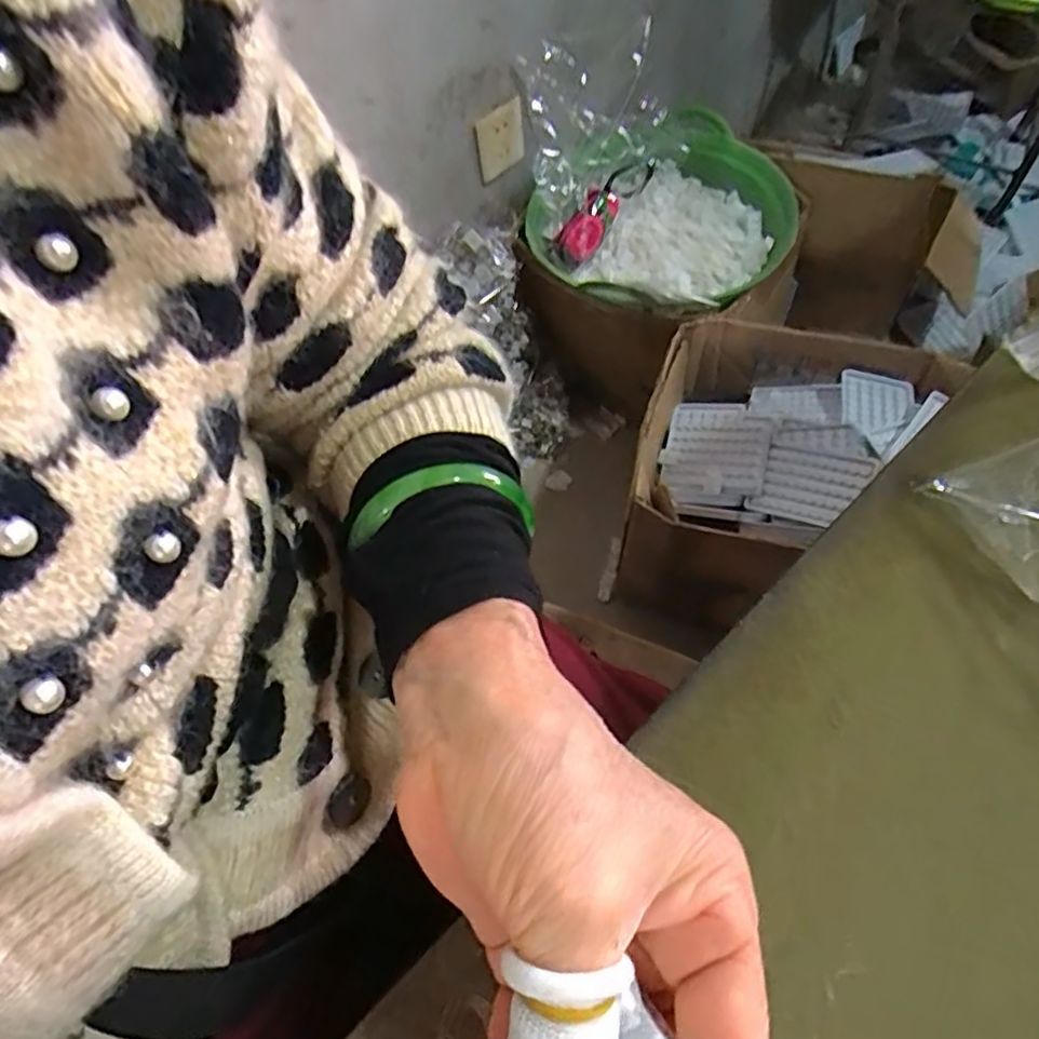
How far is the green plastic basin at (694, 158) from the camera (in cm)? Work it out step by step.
Endpoints: (527, 205), (801, 205)
Real size ≈ 39.8 cm
Size in pixels = 801 - 527 = 274 px
Focal length ≈ 660 px
Distance = focal length * real size / size in pixels = 660 * 39.8 / 274 = 95.9 cm
